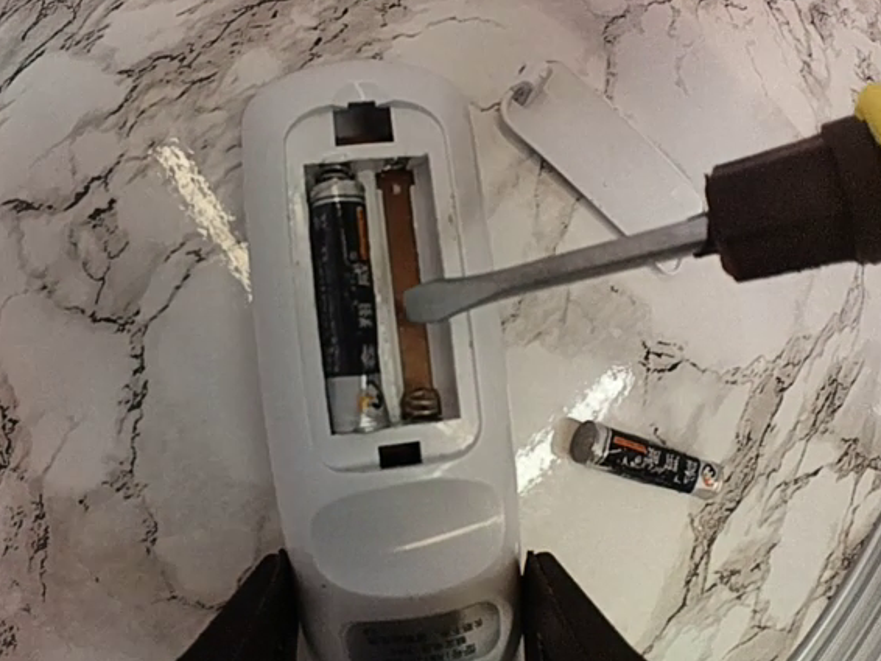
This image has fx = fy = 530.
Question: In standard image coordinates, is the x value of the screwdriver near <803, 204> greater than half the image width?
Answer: yes

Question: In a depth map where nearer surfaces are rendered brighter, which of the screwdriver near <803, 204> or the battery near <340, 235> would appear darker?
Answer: the battery

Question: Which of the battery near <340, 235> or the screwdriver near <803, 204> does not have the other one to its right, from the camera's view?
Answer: the screwdriver

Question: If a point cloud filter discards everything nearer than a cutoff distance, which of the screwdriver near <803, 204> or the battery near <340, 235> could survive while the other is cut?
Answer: the battery

